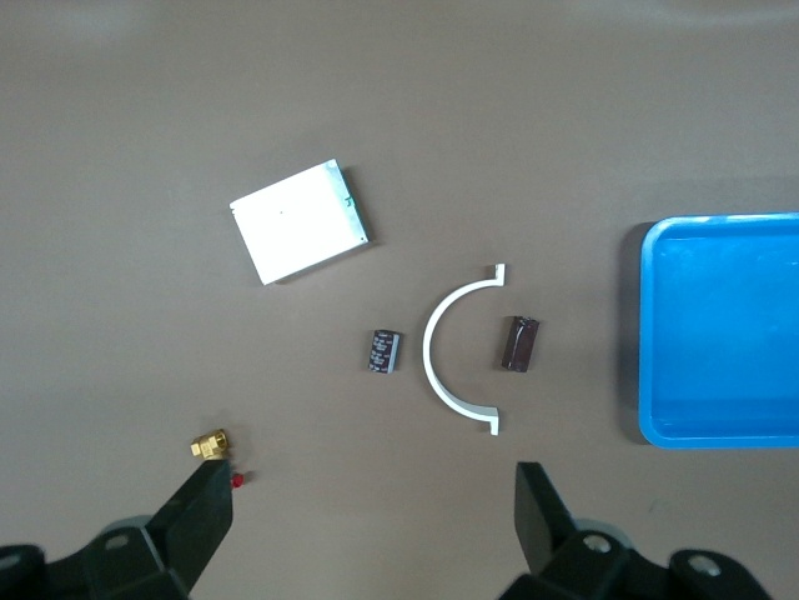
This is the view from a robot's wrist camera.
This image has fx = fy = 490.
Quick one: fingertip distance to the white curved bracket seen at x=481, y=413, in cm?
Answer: approx. 42.0 centimeters
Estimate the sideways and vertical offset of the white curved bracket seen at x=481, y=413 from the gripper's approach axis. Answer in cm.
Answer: right 10.1 centimeters, down 9.9 centimeters
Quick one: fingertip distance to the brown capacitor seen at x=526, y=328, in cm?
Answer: approx. 41.7 centimeters
